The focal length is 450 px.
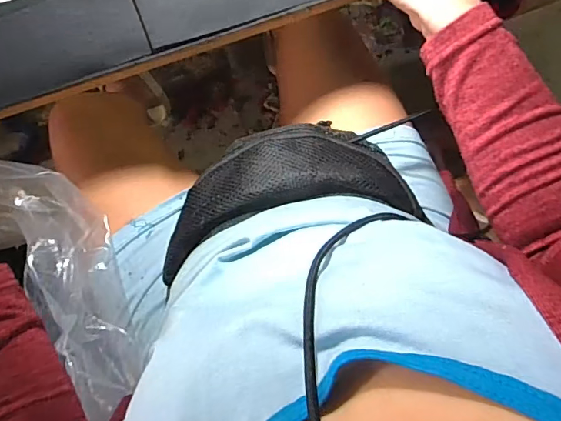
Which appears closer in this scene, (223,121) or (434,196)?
(434,196)

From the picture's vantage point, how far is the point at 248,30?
1.311 ft

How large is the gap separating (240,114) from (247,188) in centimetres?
71.5

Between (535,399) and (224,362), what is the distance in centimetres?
14.7

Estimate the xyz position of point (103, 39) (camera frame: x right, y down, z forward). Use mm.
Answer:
(-150, -145, 375)

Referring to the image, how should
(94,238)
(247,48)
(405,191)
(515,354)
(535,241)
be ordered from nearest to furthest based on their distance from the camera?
(515,354) → (535,241) → (405,191) → (94,238) → (247,48)

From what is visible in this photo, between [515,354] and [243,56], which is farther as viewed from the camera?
[243,56]

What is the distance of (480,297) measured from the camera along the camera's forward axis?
231mm

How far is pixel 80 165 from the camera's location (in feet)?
1.809

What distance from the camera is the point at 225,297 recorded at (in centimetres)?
32.1

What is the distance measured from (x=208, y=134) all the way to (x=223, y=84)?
131mm

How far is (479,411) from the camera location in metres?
0.194

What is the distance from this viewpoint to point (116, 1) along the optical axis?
0.361m

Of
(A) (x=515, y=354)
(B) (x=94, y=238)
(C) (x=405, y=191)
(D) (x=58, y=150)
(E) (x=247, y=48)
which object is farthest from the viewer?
(E) (x=247, y=48)

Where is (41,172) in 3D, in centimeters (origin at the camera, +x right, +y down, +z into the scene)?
(-23.8, -3.9, 44.9)

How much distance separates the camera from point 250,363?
0.248 m

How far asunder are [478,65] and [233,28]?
0.202 meters

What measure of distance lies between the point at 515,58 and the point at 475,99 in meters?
0.037

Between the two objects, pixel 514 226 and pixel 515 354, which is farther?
pixel 514 226

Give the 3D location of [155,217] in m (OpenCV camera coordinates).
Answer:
(-0.139, 0.006, 0.506)

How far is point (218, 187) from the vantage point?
1.428ft

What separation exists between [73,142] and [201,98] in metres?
0.562

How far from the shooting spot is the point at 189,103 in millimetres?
1075
